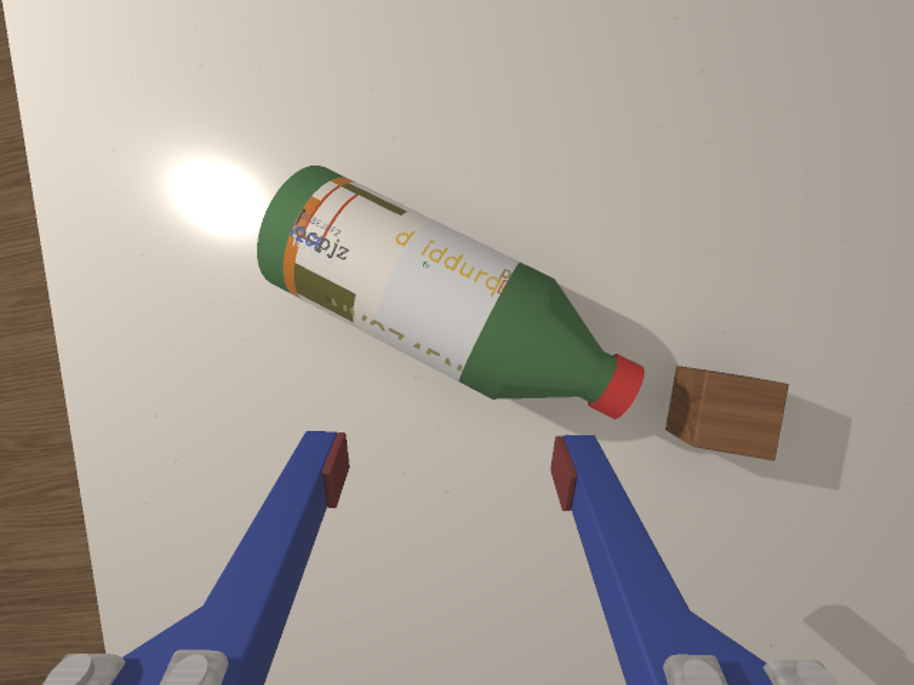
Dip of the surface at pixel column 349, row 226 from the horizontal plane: 18°
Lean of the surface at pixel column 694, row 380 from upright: 0°
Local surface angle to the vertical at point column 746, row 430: 90°
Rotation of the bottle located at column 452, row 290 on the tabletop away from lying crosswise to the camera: 27°
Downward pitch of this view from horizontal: 83°
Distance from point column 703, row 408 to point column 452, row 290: 13.4 cm
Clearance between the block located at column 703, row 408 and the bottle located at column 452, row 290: 2.9 cm
